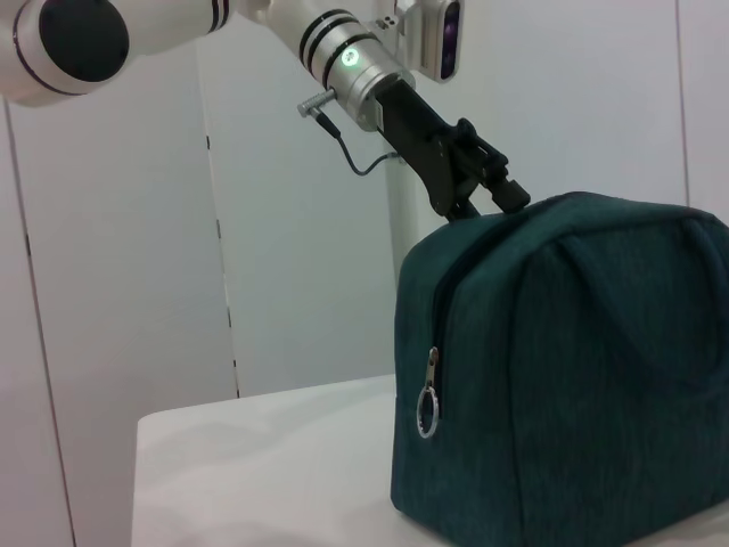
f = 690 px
- camera-nearest of the surface at (598, 119) and the surface at (88, 383): surface at (598, 119)
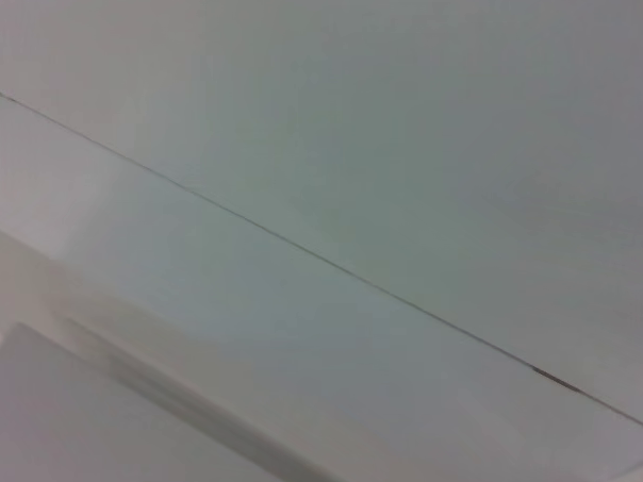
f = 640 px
- camera-nearest of the surface at (466, 463) and the surface at (280, 110): surface at (280, 110)
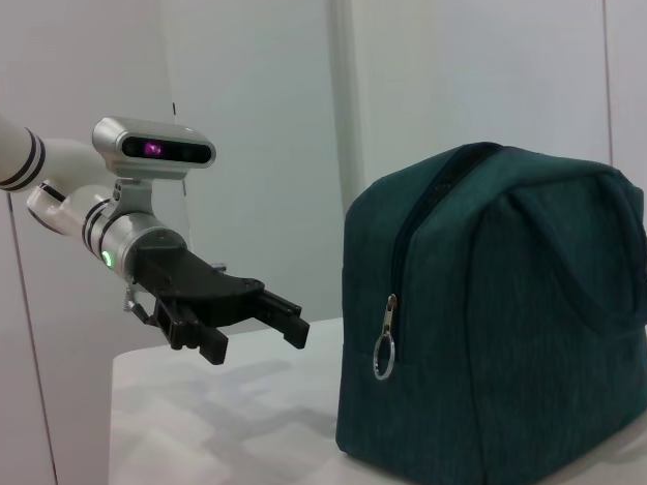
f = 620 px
- camera-nearest of the surface at (537, 450) and the surface at (170, 80): surface at (537, 450)
